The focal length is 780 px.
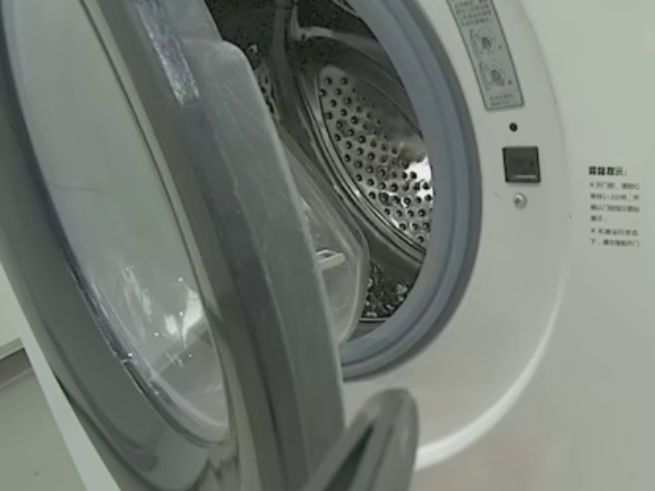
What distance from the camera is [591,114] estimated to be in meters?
0.396

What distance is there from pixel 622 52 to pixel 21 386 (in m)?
1.374

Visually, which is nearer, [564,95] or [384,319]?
[564,95]

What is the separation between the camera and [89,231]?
0.631 metres

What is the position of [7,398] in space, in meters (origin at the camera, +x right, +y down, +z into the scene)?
(-0.535, 0.270, 1.482)

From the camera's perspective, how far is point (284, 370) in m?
0.299

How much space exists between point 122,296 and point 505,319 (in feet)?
0.959

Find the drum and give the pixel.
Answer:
(365, 133)

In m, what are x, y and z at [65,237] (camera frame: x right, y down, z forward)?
(-0.181, 0.000, 0.636)

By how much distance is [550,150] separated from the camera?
1.410 ft

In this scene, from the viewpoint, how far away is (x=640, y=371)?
422 mm

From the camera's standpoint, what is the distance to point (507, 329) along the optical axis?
0.481 m

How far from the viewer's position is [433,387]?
0.530 m

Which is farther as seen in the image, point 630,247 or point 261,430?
point 630,247

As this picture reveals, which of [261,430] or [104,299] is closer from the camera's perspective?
[261,430]

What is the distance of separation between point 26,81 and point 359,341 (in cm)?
27.6

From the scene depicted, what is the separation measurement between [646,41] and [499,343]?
0.201m

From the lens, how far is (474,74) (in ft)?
1.463
